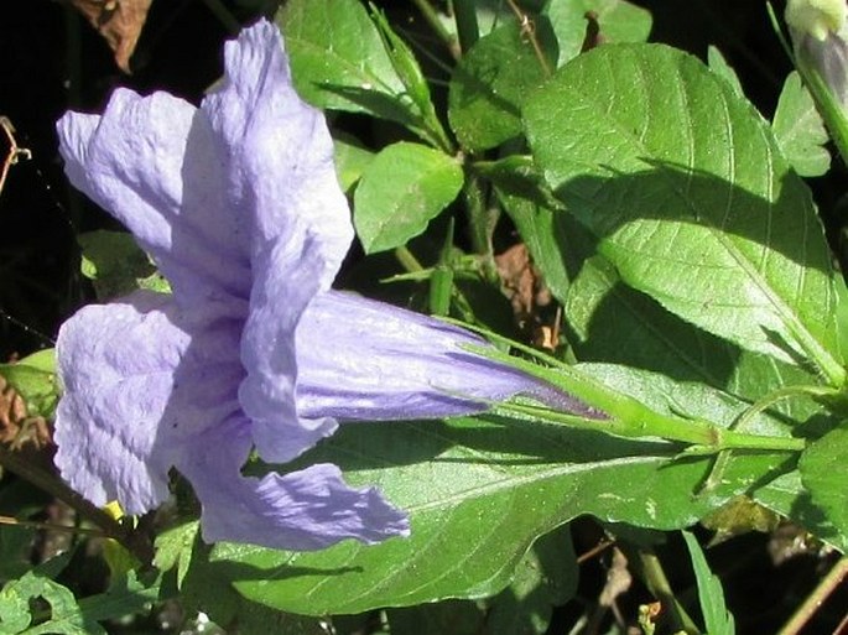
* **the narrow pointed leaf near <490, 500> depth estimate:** 0.196m
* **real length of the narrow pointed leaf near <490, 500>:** 0.054m
